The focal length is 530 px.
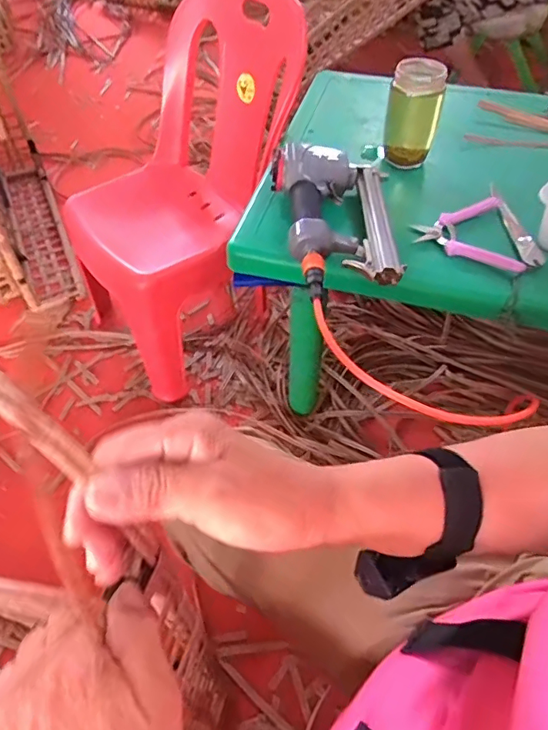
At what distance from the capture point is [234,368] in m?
1.188

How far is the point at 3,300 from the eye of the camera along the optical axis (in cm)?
126.9

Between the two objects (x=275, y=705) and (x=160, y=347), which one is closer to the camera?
(x=275, y=705)

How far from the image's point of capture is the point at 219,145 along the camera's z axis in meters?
1.108

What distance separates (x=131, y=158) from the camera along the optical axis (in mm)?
1792

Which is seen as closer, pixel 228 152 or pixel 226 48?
pixel 226 48

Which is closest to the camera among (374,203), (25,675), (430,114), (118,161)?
(25,675)

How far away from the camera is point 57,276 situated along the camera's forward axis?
138.2 centimetres

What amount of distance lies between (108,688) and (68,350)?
1083 millimetres

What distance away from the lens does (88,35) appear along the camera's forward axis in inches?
94.17

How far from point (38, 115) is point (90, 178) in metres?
0.476

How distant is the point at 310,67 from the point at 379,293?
5.883 ft

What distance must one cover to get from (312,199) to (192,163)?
1.240 m

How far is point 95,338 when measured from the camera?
4.062 ft

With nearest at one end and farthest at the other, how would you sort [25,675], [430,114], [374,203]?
[25,675] < [374,203] < [430,114]

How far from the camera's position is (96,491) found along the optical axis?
0.240 m

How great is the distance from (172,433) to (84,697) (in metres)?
0.112

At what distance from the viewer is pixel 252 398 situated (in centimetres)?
114.1

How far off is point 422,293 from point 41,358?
2.903ft

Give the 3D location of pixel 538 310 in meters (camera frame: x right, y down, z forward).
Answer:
(0.327, -0.068, 0.650)

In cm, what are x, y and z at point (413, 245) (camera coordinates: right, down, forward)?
(18.8, -16.1, 70.2)

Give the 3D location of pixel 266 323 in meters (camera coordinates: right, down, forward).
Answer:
(-0.019, -0.105, 1.321)

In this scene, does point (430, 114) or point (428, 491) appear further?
point (430, 114)
